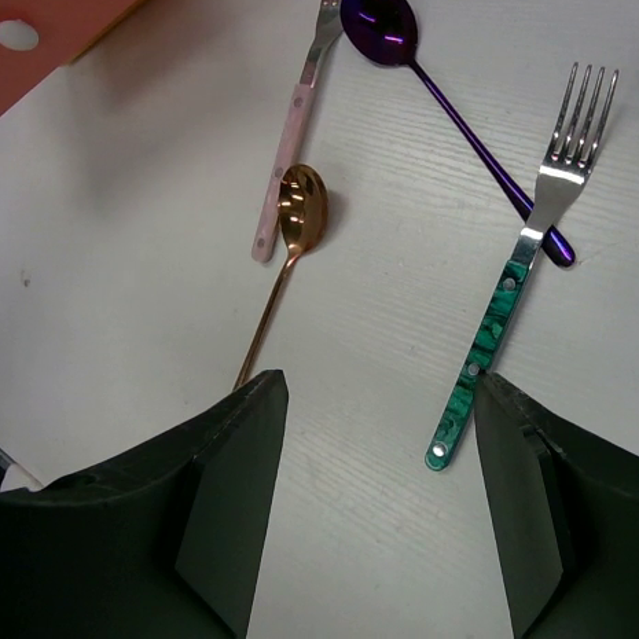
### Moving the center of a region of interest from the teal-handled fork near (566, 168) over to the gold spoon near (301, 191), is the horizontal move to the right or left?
Left

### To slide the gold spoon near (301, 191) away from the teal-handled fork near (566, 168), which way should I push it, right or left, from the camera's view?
Left

